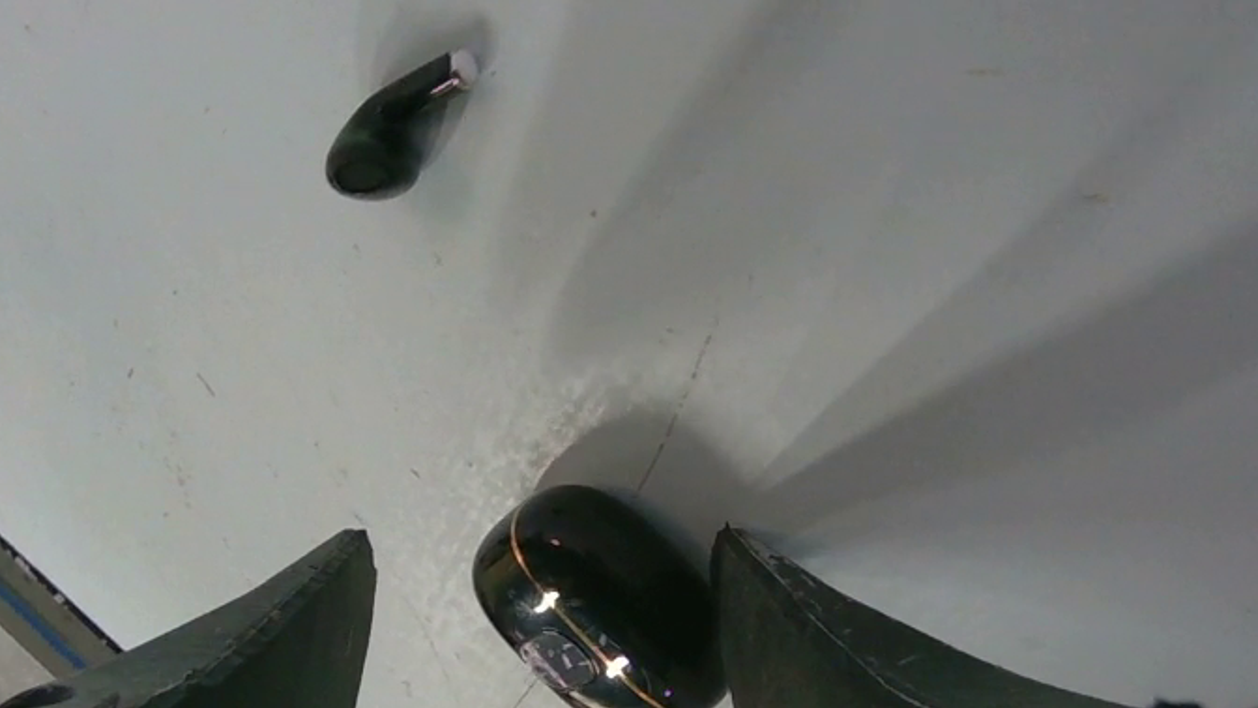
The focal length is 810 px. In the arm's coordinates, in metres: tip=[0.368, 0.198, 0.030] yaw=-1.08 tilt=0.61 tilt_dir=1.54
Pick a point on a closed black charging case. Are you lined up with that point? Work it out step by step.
Closed black charging case: at (601, 605)
Spot straight below the gripper: (543, 541)
Gap right in the image ≈ 0.015 m
Gap up in the image ≈ -0.006 m
Image right, in the arm's axes = (cos(yaw), sin(yaw)) = (cos(-1.08), sin(-1.08)) = (0.471, -0.882)
Image up, in the arm's axes = (-sin(yaw), cos(yaw)) = (0.882, 0.471)
Move = gap right × image right + gap up × image up = 0.015 × (0.471, -0.882) + (-0.006) × (0.882, 0.471) = (0.002, -0.016) m
Target = tip + move = (0.368, 0.198) + (0.002, -0.016) = (0.370, 0.182) m
Distance to move = √(0.002² + (-0.016)²) = 0.016 m
Lined up (within 0.02 m)? 0.016 < 0.02, so yes
